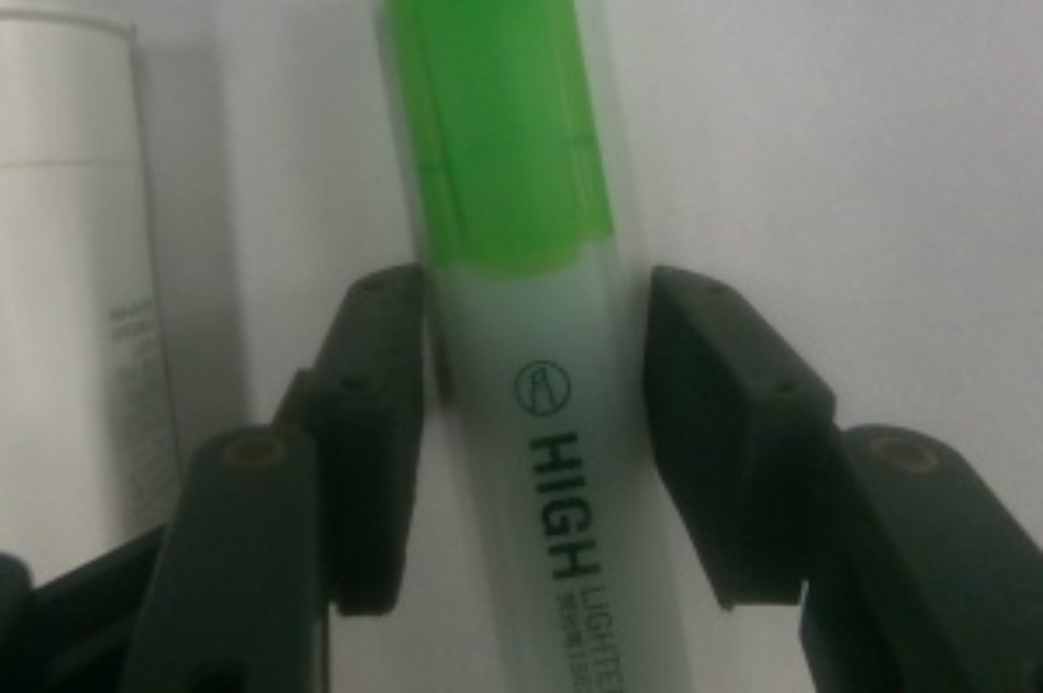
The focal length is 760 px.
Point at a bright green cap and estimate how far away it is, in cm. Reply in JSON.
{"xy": [481, 19], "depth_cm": 9.6}
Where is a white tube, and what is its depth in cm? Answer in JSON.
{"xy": [22, 78], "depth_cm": 8.6}
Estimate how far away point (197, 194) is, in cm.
10.9
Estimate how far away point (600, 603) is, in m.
0.097
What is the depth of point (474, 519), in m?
0.111
